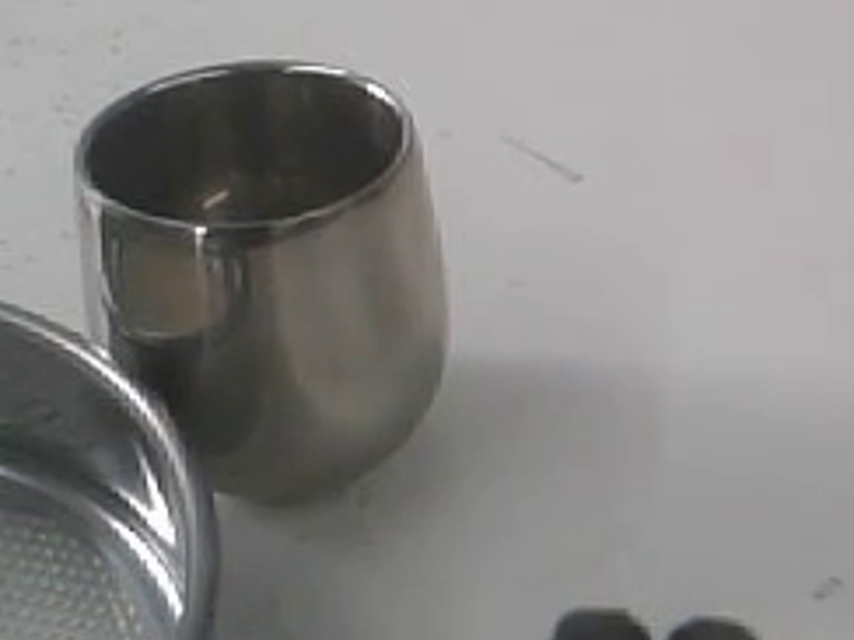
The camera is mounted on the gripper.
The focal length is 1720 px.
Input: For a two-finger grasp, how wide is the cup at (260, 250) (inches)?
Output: around 2.9 in
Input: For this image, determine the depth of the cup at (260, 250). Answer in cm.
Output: around 34.1 cm
